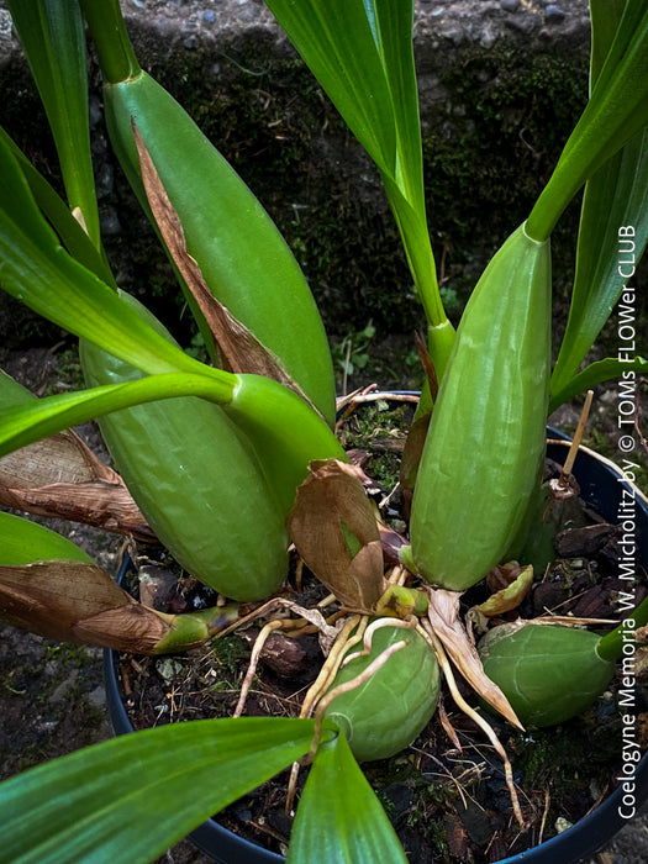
Please report the distance between the lens and the elongated green pseudobulb seen at (486, 423). (in cm) No need to be exact.
About 30 centimeters.

What distance separates the green leaf seen at (599, 377) from the camera, in cm? No need to be exact.
About 32 centimeters.

80 centimeters: is the green pseudobulb seen at (546, 669) farther than that from the camera? Return a boolean.
False

Give the 3D distance separating the elongated green pseudobulb seen at (486, 423) and the pot rim seen at (541, 853). (in cm) No need to be exact.
About 11 centimeters.

I need to know which is nearer the camera, the spot at pixel (219, 42) or the spot at pixel (464, 410).
The spot at pixel (464, 410).

Camera-to-dried leaf sheath seen at (196, 284) range, in cm? No need to be exact.
About 30 centimeters.

distance from the green leaf seen at (599, 377) to the green pseudobulb seen at (546, 669), in cm? No need to be exact.
About 8 centimeters.

Please report the distance between the lens and the pot rim. (in cm) No need to be exact.
About 30 centimeters.

